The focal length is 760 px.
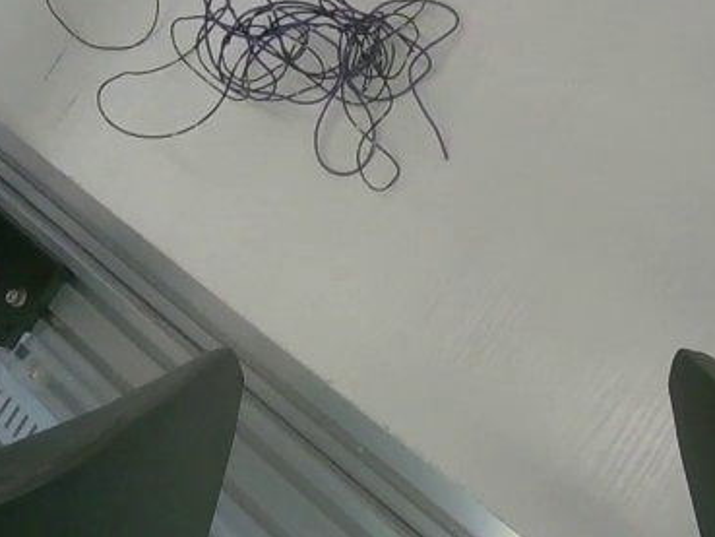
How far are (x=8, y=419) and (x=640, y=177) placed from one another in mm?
441

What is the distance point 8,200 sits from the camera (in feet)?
1.95

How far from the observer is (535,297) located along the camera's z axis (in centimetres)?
40.8

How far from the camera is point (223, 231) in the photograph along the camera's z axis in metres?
0.51

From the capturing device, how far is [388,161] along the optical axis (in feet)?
1.54

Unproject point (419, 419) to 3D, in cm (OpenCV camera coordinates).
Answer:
(3.6, 8.3, 41.8)

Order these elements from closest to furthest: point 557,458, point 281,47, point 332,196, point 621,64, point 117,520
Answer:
point 117,520, point 557,458, point 621,64, point 332,196, point 281,47

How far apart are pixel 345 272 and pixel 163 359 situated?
13.5 cm

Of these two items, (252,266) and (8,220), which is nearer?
(252,266)

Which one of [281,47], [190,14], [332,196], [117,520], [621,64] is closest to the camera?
[117,520]

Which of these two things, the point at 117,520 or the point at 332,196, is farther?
the point at 332,196

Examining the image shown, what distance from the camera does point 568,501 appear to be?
0.37 metres

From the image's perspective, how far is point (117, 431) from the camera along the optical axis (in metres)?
0.10

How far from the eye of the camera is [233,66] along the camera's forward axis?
54.1 cm

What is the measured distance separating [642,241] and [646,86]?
0.303 feet

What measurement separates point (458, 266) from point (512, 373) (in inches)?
2.74

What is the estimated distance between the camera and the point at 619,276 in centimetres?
39.2

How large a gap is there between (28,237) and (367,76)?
267 mm

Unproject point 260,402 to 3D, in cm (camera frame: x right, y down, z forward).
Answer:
(-5.6, 7.9, 46.4)

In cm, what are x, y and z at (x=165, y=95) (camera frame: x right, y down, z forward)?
(-13.3, -12.3, 56.0)

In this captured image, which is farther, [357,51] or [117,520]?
[357,51]

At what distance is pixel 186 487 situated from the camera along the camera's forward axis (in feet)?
0.41

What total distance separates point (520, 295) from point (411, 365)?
0.07 metres
